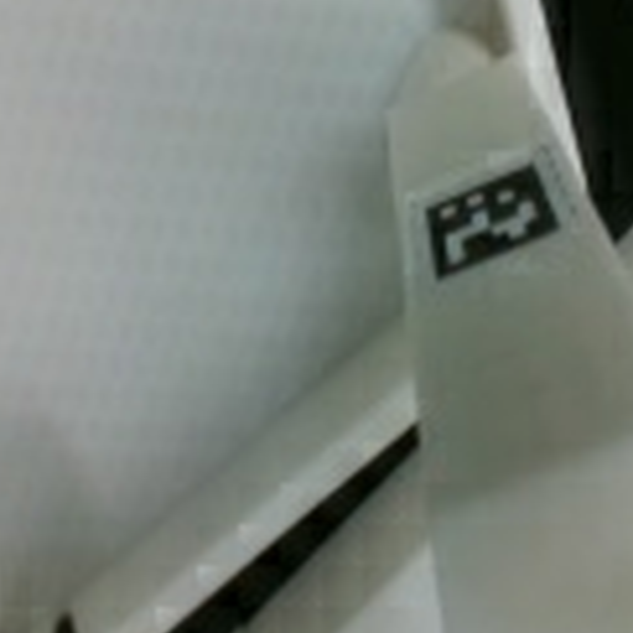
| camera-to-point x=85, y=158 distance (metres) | 0.218 |
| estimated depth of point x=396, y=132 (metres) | 0.174 |
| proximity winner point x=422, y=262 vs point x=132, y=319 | point x=422, y=262 |
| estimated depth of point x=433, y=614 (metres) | 0.217 |
